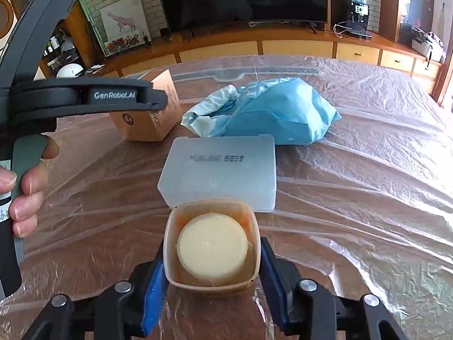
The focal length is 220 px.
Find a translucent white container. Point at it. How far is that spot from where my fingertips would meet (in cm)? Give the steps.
Where the fingertips would meet: at (218, 252), depth ≈ 12.9 cm
Translucent white container: at (219, 168), depth ≈ 14.8 cm
Ahead = object depth - fingertip depth = 14.8 - 12.9 = 1.9 cm
Right of the fingertips ≈ 0.1 cm
Down from the fingertips ≈ -5.2 cm
Total distance = √(ahead² + right² + down²) = √(1.9² + 0.1² + (-5.2)²) = 5.5 cm
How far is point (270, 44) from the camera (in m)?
1.23
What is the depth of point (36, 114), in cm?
6.8
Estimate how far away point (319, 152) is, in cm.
17.3
